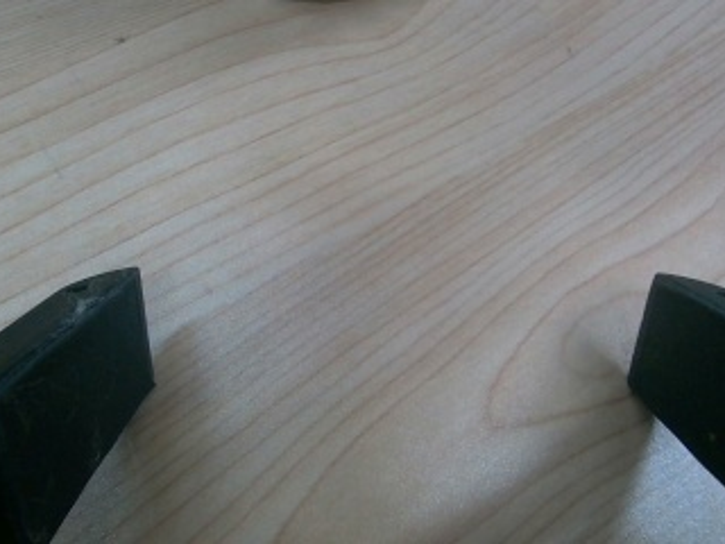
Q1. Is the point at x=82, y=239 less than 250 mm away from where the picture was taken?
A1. yep

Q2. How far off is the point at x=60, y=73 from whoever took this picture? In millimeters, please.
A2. 126

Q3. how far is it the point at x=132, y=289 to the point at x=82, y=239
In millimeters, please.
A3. 38

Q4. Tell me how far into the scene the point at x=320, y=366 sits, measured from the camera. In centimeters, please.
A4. 10

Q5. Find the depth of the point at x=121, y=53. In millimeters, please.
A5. 130

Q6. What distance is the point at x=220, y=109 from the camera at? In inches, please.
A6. 5

